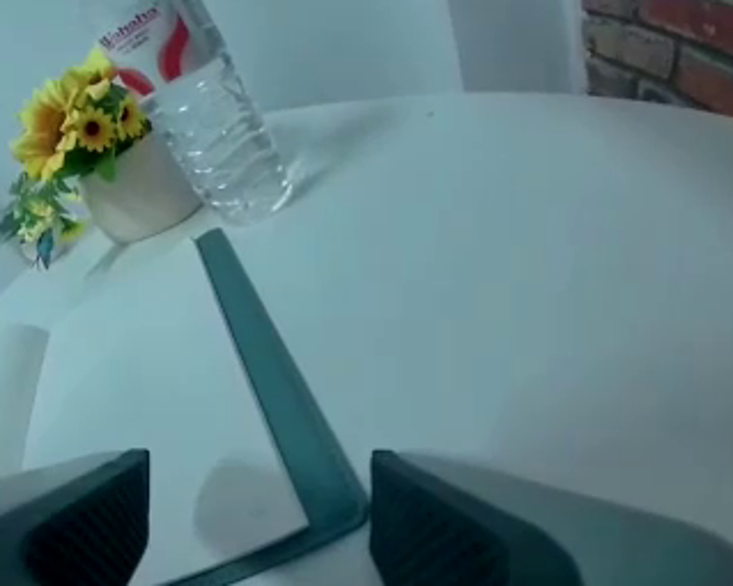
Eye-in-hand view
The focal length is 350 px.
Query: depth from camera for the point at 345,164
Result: 25.2 cm.
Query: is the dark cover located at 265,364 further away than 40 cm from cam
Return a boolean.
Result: False
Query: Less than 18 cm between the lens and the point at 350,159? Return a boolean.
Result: False
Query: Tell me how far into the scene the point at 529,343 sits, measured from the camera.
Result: 13.1 cm.
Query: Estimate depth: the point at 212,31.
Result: 15.1 cm.
